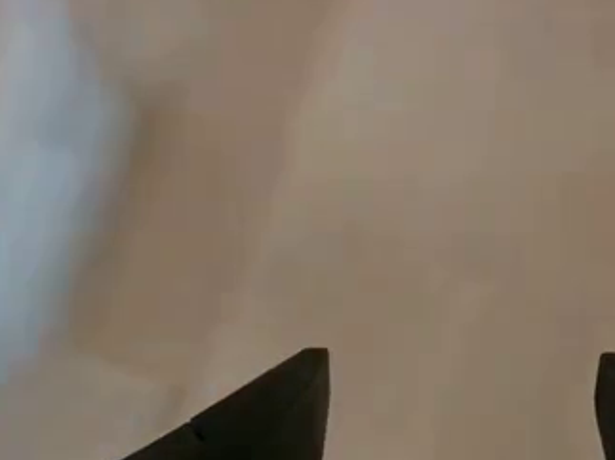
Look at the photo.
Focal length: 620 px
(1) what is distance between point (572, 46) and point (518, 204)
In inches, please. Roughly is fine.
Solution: approx. 3 in
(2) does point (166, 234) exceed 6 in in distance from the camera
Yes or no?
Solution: yes
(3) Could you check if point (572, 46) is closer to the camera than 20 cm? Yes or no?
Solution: no
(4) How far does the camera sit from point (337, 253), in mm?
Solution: approx. 240 mm
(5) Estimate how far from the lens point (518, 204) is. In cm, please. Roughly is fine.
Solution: approx. 24 cm
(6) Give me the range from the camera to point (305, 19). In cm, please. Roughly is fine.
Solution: approx. 24 cm
